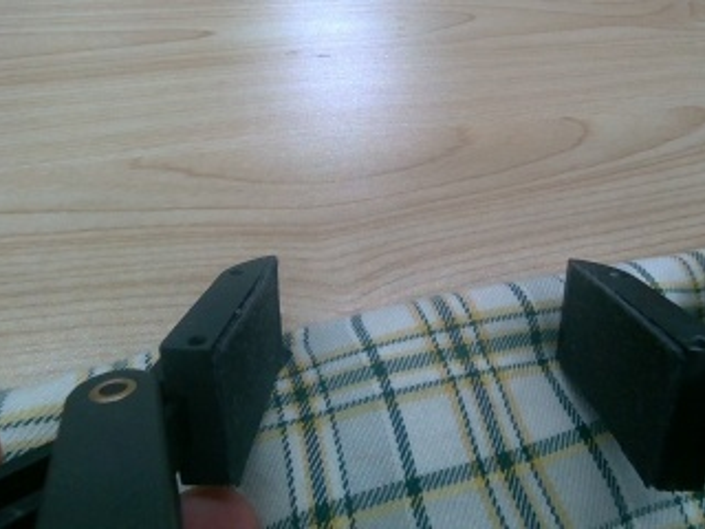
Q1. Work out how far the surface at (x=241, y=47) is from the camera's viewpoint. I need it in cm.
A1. 16.5cm

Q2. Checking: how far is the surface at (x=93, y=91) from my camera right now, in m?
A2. 0.150m

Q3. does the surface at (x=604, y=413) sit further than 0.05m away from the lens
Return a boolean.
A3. True

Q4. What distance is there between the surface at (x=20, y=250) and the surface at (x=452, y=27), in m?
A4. 0.158m

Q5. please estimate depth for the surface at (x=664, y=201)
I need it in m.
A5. 0.137m

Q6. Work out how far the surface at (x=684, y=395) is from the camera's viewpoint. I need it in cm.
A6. 6.3cm

